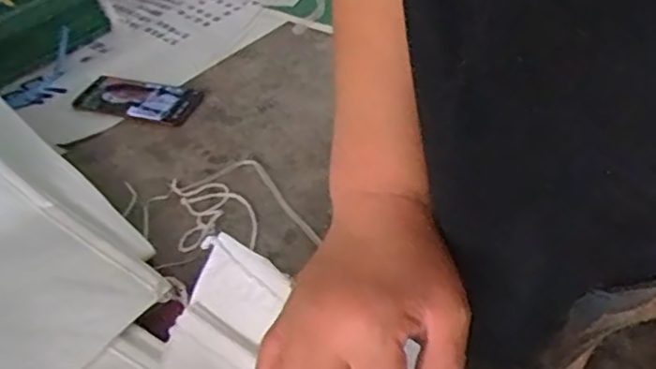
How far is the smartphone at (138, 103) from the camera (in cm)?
79.7
